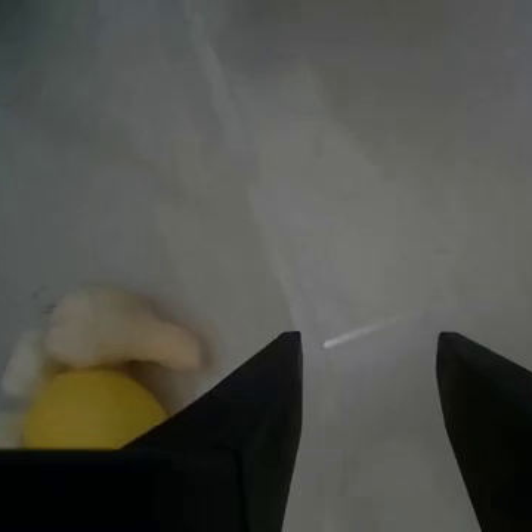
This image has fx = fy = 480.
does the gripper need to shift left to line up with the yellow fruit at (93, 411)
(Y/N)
Y
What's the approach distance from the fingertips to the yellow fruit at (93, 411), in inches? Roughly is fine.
Around 2 in
